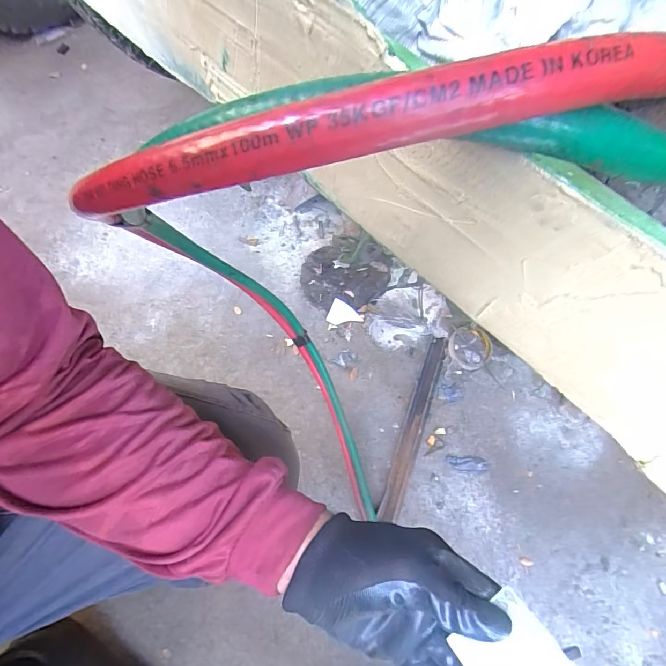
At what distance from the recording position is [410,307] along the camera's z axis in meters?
0.81

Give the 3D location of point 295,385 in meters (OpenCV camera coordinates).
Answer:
(-0.070, 0.098, 0.743)

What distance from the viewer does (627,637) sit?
0.60 m

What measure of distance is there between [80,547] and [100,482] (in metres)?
0.10

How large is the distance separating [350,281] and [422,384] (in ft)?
0.83

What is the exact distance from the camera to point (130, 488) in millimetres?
270

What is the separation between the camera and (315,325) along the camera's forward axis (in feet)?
2.61

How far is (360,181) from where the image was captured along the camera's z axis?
150 mm

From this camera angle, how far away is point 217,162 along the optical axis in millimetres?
83

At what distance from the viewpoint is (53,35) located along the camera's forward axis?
1.06m

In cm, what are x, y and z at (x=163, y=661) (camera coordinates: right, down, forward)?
(-24.4, 47.6, 57.4)

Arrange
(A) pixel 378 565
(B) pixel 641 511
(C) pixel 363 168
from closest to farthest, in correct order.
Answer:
(C) pixel 363 168
(A) pixel 378 565
(B) pixel 641 511

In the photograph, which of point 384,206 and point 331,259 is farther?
point 331,259

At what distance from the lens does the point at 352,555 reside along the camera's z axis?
0.26m

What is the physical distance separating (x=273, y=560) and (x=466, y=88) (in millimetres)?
289

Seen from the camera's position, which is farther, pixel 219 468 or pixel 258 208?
pixel 258 208

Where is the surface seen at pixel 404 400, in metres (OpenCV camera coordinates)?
(0.133, 0.126, 0.739)

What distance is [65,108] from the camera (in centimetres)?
99.1

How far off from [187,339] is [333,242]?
0.36m

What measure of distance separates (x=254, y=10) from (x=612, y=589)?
2.805 ft

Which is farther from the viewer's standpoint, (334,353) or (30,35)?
(30,35)

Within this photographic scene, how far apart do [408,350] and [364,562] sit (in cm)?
55.6

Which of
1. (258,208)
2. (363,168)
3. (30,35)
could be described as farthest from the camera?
(30,35)
